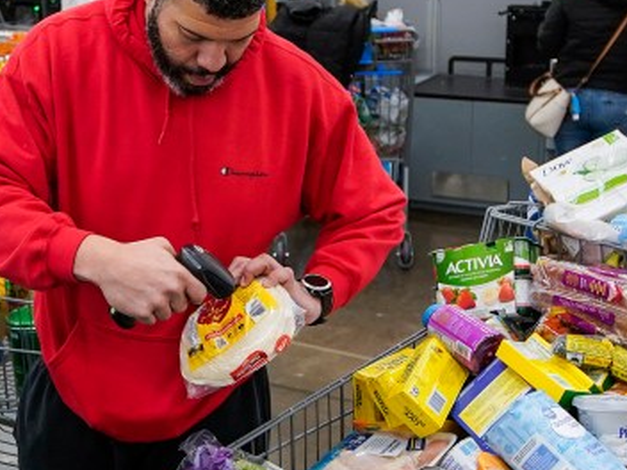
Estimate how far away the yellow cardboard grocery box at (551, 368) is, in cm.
173.9
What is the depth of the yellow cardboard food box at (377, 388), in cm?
185.9
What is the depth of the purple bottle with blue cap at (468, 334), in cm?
182.6
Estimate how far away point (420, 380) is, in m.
1.80
